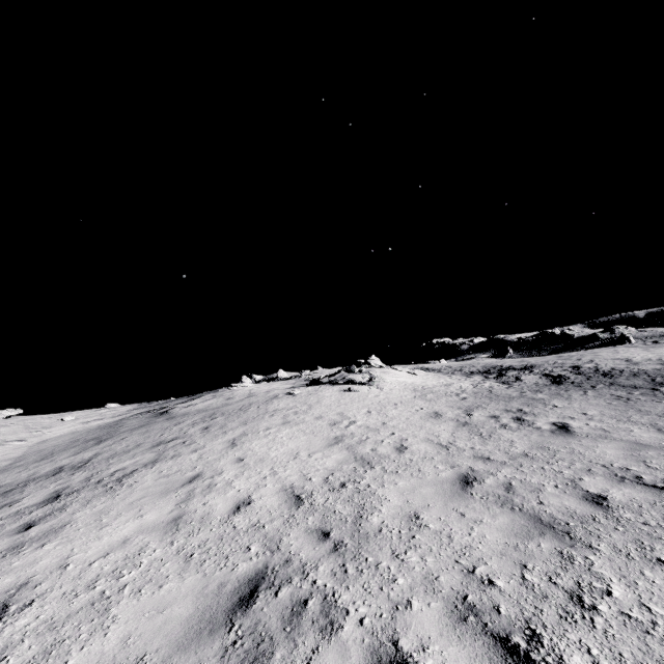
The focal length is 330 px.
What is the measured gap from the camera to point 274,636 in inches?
131

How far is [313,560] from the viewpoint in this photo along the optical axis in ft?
14.5

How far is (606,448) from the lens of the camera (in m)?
6.85

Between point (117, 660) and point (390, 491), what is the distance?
435 cm

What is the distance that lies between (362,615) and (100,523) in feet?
17.4

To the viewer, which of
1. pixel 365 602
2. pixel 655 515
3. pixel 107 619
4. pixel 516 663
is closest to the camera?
pixel 516 663

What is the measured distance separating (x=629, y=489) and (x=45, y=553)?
364 inches

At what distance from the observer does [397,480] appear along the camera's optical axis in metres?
6.64

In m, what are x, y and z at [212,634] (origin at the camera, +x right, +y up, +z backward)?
(-1.24, -3.14, -3.45)

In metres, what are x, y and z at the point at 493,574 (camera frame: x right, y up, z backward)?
(1.82, -2.73, -3.74)

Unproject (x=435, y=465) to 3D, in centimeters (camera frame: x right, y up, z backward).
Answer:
(225, -291, -723)

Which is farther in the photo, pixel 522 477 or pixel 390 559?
pixel 522 477

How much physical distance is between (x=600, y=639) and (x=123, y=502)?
7.77 m

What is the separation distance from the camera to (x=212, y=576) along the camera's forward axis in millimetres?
4371

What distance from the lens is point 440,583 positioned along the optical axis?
370 centimetres

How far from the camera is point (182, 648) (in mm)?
3312

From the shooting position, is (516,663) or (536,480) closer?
(516,663)

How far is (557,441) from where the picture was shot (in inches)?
302

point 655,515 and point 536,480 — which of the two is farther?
point 536,480

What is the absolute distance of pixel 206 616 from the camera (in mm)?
3691

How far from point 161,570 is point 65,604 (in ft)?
3.51

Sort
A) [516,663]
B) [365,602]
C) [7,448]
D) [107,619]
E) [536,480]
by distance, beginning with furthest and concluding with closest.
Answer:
[7,448] > [536,480] > [107,619] > [365,602] > [516,663]

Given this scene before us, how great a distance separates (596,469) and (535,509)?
1990 millimetres
